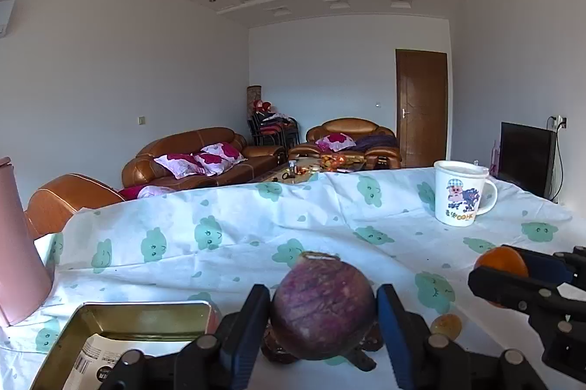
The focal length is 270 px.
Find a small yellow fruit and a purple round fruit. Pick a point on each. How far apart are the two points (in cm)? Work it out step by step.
Small yellow fruit: pixel (446, 325), depth ≈ 19.1 cm
Purple round fruit: pixel (324, 313), depth ≈ 9.9 cm
Difference in the image plane ≈ 11.3 cm
Depth difference = 19.1 − 9.9 = 9.2 cm
Total distance = √(difference in the image plane² + depth difference²) = √(11.3² + 9.2²) = 14.6 cm
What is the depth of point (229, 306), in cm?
24.0
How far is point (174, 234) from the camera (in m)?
0.364
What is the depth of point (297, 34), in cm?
375.1
